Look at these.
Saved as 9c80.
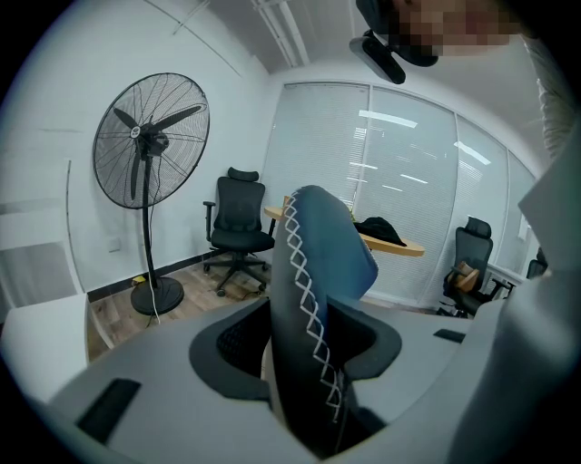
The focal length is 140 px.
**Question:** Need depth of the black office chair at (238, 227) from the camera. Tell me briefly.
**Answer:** It's roughly 132.8 cm from the lens.

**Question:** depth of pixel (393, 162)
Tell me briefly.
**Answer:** It's about 106.0 cm away.

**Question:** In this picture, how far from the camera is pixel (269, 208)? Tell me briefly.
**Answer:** Approximately 67.8 cm.

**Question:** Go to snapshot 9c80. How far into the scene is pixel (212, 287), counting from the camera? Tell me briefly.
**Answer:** 100.8 cm.

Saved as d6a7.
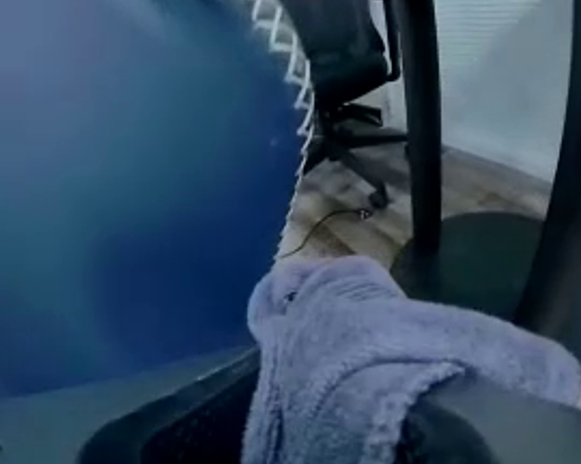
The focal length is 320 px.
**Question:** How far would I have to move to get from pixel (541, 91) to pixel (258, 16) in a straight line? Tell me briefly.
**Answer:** Roughly 108.5 cm in a straight line.

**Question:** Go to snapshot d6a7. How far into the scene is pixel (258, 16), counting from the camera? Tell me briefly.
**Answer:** Its depth is about 10.0 cm.

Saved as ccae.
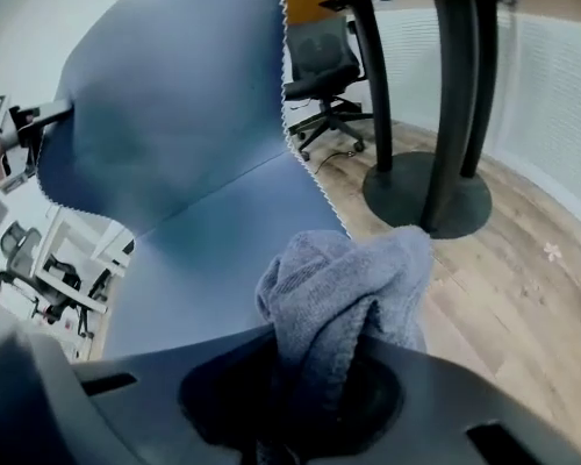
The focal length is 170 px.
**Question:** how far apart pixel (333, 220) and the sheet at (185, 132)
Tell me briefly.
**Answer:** Approximately 22.5 cm.

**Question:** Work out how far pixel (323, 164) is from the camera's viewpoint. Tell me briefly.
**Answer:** Roughly 98.8 cm from the viewpoint.

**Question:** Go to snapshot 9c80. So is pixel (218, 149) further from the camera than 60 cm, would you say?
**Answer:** yes

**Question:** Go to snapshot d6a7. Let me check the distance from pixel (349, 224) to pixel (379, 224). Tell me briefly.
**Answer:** I'd say 9.5 cm.

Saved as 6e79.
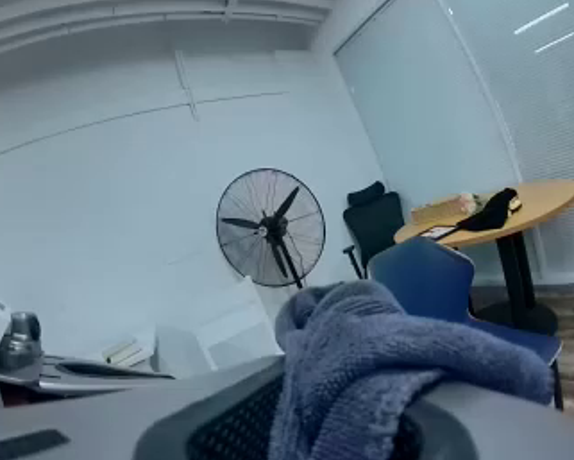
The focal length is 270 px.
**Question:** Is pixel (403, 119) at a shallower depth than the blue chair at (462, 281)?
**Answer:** no

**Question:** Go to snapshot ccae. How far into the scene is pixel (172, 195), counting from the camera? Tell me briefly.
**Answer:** Close to 26.2 cm.

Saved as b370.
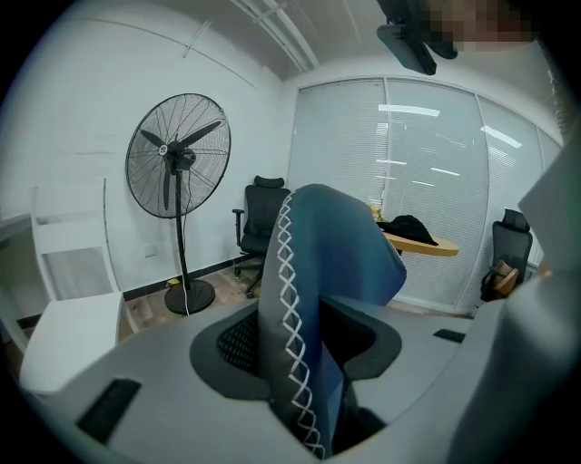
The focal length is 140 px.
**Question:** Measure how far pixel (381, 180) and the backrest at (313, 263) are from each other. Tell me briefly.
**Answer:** Around 135.5 cm.

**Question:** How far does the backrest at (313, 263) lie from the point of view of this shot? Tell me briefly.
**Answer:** Looks like 9.9 cm.

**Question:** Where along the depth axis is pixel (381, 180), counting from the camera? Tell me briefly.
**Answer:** 107.7 cm or so.

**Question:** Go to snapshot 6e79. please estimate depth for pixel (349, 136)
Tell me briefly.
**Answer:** Estimated at 230.4 cm.

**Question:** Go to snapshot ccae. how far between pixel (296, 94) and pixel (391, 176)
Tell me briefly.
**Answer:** Around 63.7 cm.

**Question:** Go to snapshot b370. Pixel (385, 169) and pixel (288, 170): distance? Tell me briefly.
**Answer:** Looks like 104.7 cm.

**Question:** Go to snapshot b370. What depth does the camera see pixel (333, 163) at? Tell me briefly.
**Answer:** Estimated at 128.0 cm.

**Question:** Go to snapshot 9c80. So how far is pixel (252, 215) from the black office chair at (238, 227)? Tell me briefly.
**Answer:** roughly 19.3 cm

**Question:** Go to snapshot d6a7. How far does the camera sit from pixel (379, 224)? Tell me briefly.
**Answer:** The depth is 98.0 cm.

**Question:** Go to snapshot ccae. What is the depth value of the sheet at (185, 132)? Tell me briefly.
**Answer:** The camera is 20.1 cm from the sheet at (185, 132).

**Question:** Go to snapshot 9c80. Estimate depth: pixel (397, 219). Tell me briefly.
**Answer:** That's 112.4 cm.

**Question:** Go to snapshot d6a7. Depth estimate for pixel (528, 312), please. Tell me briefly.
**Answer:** Somewhere near 40.6 cm.

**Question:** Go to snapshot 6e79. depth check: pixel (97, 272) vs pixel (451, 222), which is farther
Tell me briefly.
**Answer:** I think pixel (97, 272).

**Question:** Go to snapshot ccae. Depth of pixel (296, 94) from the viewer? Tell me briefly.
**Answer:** Its depth is about 78.3 cm.

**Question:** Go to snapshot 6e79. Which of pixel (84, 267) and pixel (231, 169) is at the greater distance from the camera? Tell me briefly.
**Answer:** Probably pixel (231, 169).

